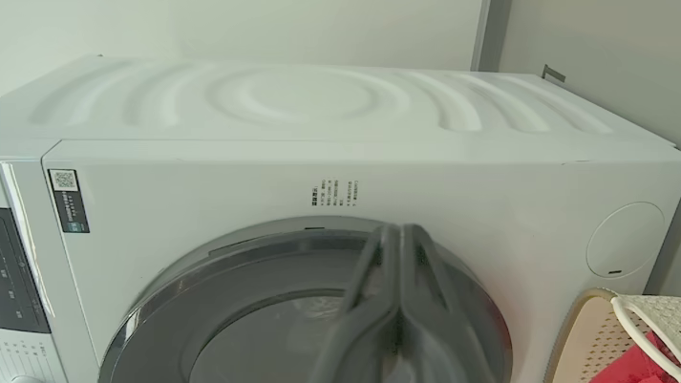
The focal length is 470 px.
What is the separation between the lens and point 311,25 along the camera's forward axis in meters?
0.828

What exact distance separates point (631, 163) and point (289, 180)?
0.273m

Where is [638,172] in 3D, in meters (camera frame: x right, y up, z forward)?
(0.245, 0.016, 0.367)

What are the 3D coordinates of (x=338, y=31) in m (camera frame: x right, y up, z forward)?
(-0.003, 0.282, 0.836)

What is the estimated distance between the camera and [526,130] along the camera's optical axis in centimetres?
41.1

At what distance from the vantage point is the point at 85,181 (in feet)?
1.097

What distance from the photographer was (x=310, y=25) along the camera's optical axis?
2.714ft

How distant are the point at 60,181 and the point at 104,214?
3.5cm

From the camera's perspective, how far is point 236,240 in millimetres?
350

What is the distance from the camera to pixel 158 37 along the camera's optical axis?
0.805 meters

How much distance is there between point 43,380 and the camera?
413 mm

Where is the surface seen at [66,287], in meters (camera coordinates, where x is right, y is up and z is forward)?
(-0.203, -0.071, 0.364)

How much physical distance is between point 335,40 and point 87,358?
24.82 inches

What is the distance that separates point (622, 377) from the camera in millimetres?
424

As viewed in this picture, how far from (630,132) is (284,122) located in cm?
31.7

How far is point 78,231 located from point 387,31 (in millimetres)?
645

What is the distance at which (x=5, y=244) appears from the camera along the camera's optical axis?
1.163 ft
